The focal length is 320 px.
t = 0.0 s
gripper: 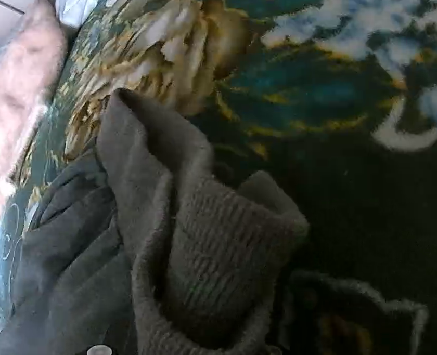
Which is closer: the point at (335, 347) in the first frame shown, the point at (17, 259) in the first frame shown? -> point at (335, 347) in the first frame shown
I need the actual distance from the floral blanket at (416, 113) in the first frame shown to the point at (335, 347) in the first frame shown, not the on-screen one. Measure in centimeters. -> 8.6
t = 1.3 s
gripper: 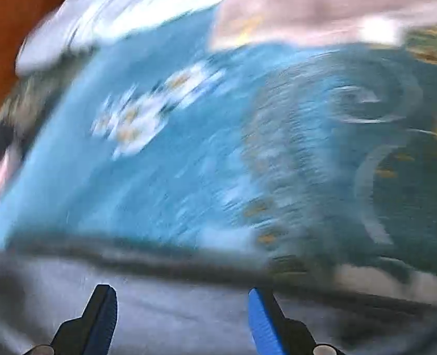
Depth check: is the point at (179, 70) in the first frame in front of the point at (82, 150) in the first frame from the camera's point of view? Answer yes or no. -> Yes.
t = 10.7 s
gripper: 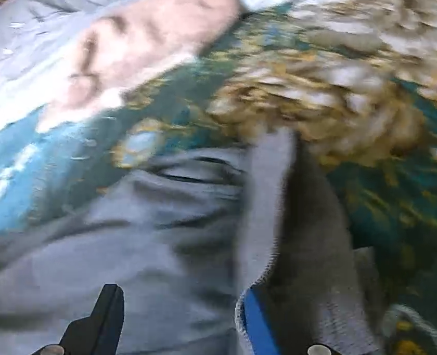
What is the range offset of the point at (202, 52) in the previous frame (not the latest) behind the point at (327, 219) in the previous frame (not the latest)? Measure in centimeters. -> 19.7
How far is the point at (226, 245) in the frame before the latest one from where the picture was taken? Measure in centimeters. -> 20.7
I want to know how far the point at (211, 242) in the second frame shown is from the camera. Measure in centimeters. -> 21.4
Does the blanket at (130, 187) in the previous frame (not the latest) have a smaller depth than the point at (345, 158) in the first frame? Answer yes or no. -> No.
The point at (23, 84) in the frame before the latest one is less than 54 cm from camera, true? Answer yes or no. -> No.
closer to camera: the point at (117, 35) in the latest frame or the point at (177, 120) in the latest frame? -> point at (177, 120) in the latest frame
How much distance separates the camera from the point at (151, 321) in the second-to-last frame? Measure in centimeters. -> 19.7
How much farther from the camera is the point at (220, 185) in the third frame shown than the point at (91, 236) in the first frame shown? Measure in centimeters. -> 5.9
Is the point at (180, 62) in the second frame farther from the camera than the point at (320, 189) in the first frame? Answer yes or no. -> Yes.
